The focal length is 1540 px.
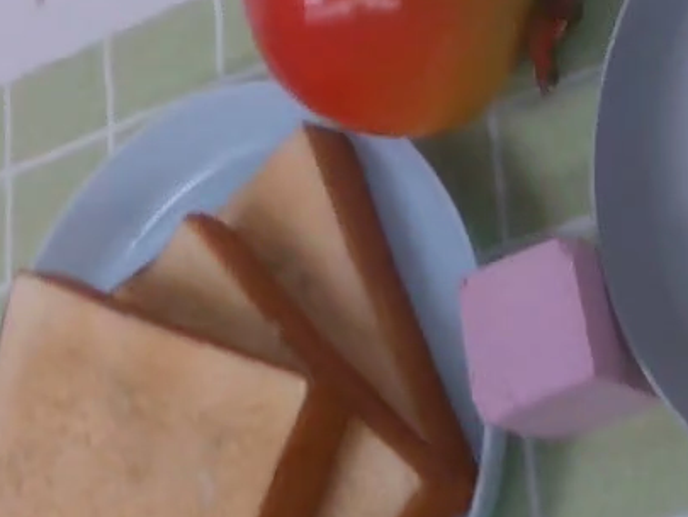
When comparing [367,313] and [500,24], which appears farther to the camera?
[367,313]

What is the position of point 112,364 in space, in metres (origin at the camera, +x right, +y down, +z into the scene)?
(-0.059, 0.028, 0.413)

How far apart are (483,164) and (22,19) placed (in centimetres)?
21.2

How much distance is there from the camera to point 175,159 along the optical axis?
0.473 m

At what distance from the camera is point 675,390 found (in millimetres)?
340

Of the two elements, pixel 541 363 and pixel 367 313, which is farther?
pixel 367 313

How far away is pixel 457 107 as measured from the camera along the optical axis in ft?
1.254

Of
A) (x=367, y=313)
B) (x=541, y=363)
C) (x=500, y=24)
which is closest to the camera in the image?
(x=541, y=363)

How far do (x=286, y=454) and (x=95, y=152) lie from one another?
184 mm

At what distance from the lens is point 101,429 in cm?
41.0

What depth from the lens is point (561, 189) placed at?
1.299ft

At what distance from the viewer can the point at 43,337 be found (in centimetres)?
43.3

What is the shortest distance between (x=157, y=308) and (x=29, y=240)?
116 mm

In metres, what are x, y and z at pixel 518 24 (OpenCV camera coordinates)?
(0.043, -0.057, 0.380)

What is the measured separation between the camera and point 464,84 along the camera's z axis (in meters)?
0.376

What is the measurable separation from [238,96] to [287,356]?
3.72 inches

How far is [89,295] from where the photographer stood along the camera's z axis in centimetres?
42.8

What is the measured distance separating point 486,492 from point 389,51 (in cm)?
10.7

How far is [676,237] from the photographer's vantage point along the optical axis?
36.1 centimetres

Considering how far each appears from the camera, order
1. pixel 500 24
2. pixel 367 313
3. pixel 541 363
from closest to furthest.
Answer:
pixel 541 363, pixel 500 24, pixel 367 313

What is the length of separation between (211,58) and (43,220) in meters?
0.083

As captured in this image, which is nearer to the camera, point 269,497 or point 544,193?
point 269,497

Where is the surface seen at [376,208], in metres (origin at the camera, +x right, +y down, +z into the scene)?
(0.009, -0.014, 0.430)
